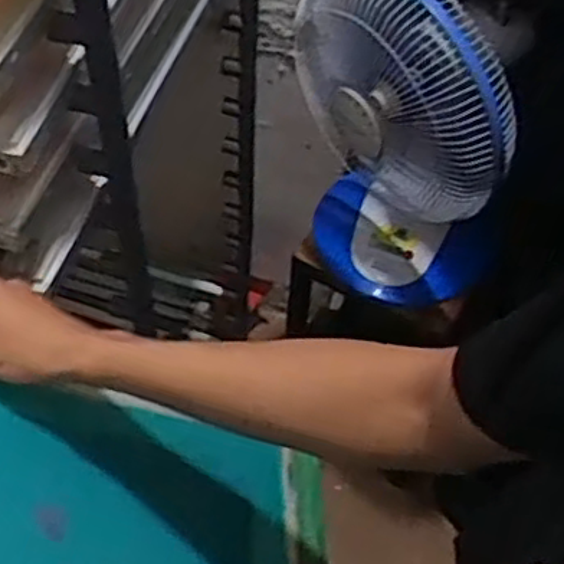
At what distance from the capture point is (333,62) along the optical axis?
1.013 m

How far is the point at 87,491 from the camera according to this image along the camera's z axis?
608 millimetres

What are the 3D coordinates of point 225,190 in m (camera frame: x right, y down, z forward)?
(-0.101, -0.162, 1.504)

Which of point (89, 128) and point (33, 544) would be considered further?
point (89, 128)

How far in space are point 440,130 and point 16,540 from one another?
2.136ft

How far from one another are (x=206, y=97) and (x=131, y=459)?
2.640ft

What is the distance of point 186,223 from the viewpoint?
157.9 cm

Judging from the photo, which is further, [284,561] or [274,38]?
[274,38]

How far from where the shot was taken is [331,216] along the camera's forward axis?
1347mm

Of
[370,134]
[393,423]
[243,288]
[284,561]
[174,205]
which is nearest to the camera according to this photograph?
[393,423]

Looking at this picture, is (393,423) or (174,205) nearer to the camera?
(393,423)

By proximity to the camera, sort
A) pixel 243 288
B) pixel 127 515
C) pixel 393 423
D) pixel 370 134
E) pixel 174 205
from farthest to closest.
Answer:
pixel 243 288
pixel 174 205
pixel 370 134
pixel 127 515
pixel 393 423

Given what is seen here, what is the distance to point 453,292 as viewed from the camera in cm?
128.5

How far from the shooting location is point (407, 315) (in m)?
1.315

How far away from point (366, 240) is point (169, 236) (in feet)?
1.484

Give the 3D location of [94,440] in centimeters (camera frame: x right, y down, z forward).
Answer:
(-14.1, 11.9, 63.2)

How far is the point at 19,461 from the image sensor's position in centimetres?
58.3

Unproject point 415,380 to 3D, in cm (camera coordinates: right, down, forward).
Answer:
(8.0, 6.0, 52.4)

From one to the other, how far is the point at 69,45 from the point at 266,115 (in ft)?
2.668

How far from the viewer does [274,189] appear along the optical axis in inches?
62.26

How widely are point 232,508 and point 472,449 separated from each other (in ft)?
0.825

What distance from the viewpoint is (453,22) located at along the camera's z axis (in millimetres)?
922

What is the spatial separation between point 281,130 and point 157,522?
99.3 centimetres
